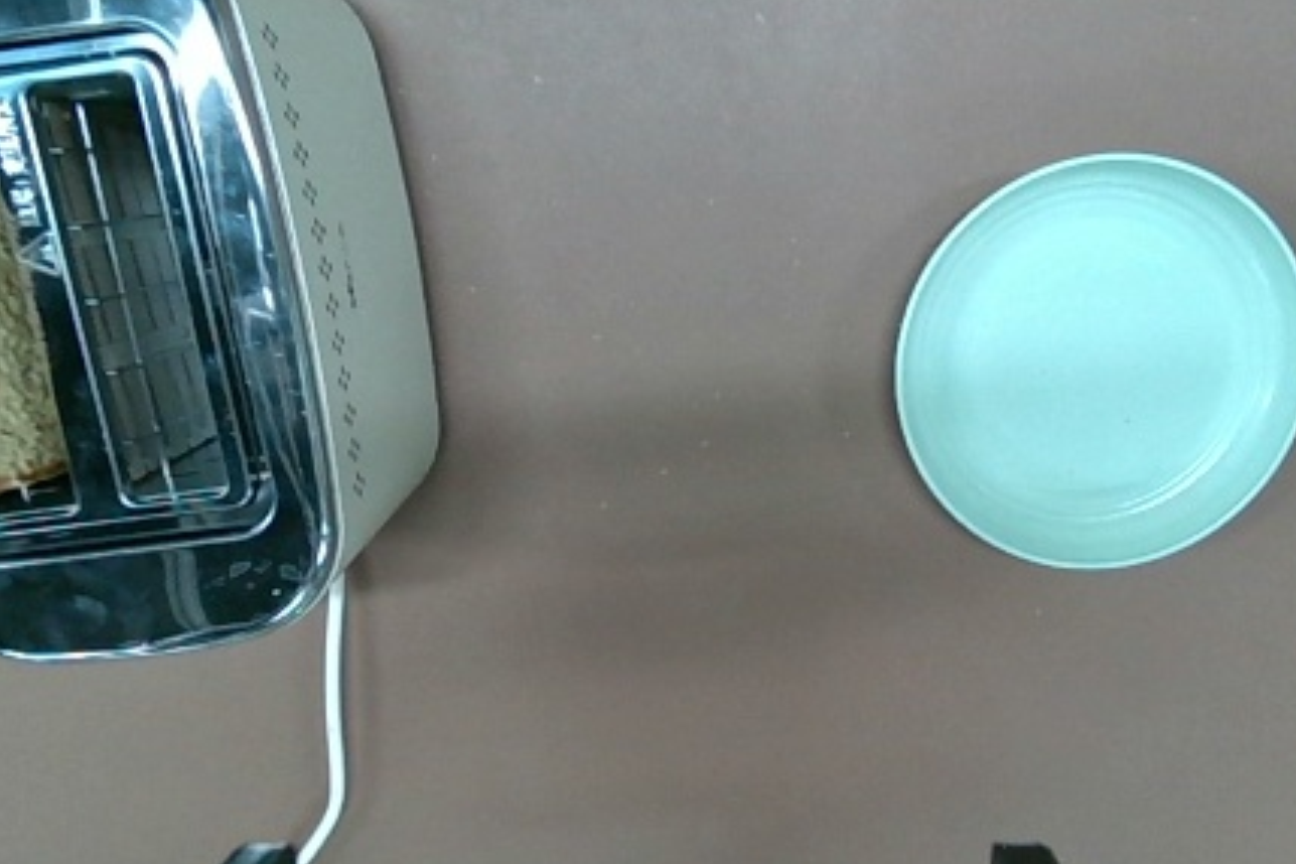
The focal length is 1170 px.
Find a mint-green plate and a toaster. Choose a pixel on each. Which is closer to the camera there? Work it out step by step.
Mint-green plate: at (1107, 361), depth ≈ 56.8 cm
Toaster: at (164, 95), depth ≈ 36.1 cm
Compare the depths: 36.1 < 56.8
Closer: toaster
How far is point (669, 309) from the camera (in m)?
0.564
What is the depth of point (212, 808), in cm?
62.0
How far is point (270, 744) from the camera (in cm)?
61.2
